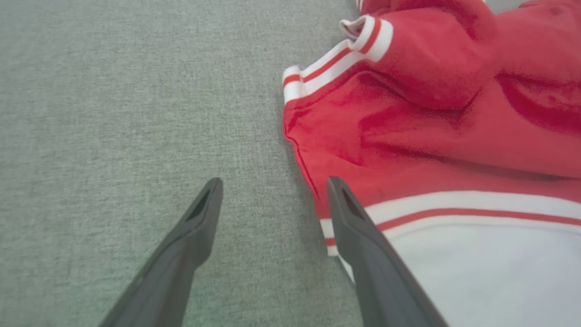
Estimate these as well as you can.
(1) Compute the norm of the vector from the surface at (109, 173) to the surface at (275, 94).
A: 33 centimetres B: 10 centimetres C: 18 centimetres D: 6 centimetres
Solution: B
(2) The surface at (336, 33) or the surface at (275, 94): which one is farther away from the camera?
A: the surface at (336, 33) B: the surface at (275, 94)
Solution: A
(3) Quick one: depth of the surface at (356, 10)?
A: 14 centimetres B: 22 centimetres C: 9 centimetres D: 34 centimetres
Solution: B
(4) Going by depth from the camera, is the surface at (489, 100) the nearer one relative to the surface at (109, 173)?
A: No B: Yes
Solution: A
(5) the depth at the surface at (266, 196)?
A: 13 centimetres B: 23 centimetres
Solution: A
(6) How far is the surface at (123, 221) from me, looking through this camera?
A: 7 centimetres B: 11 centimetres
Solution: B
